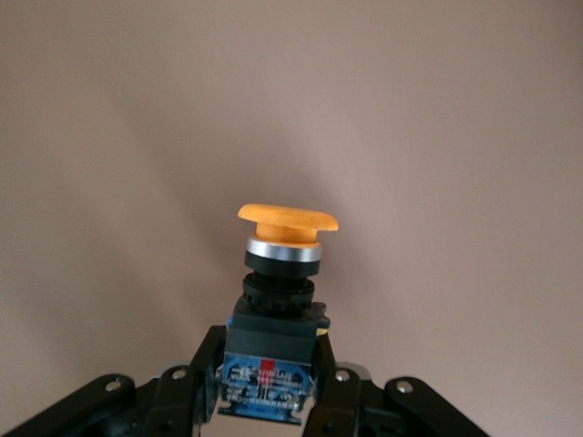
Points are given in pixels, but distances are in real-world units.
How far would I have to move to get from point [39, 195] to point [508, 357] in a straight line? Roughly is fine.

Somewhere around 0.43 m.

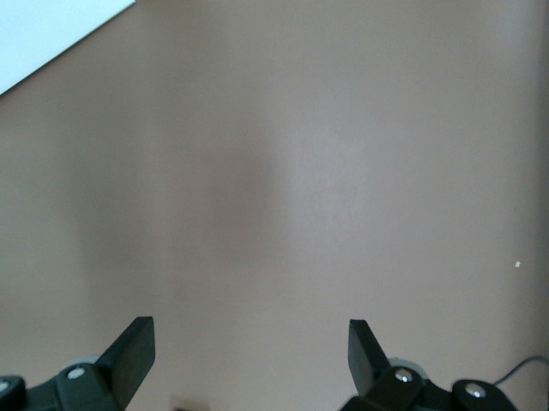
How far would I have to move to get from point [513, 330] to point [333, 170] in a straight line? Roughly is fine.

Somewhere around 0.37 m.

